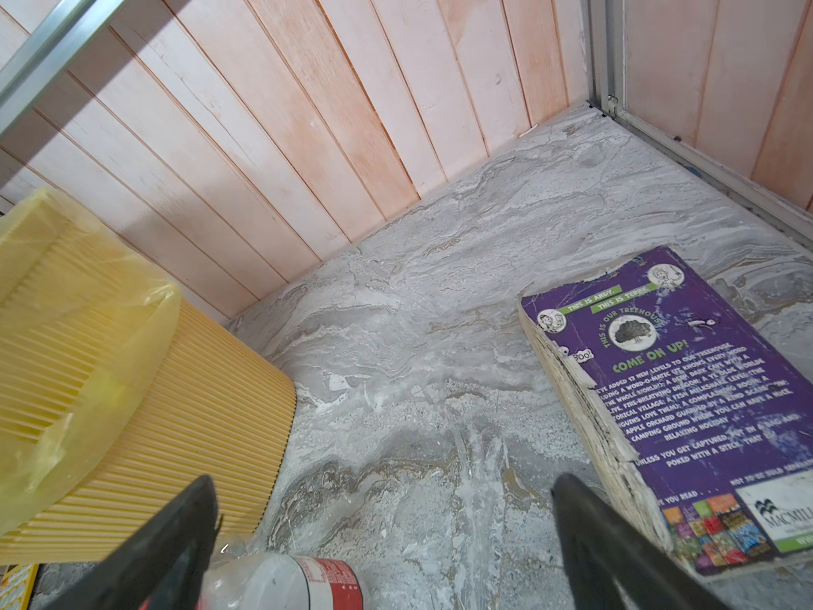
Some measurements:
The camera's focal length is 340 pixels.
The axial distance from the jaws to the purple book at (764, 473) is 65 mm.
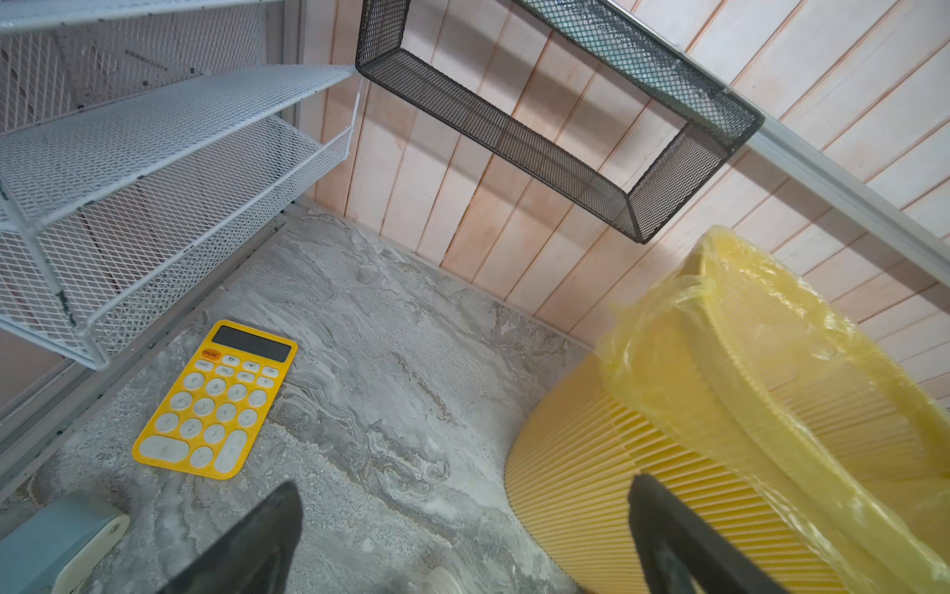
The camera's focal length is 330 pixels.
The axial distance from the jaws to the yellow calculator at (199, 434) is 165 mm.
